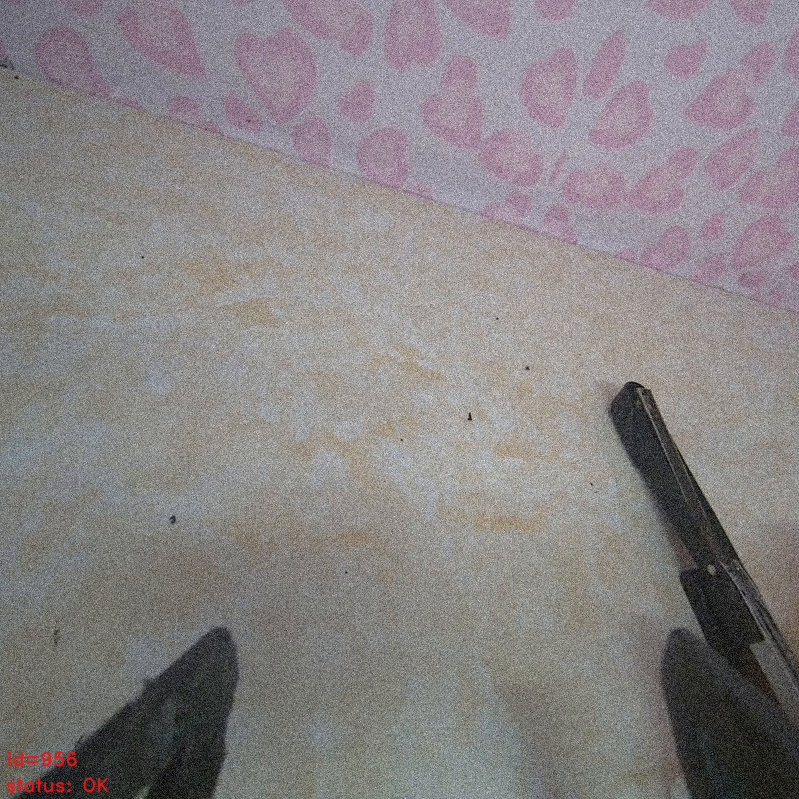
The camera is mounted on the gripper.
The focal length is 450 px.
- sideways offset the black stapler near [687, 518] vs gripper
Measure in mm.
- 169 millimetres to the right
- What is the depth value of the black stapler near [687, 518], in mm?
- 307 millimetres
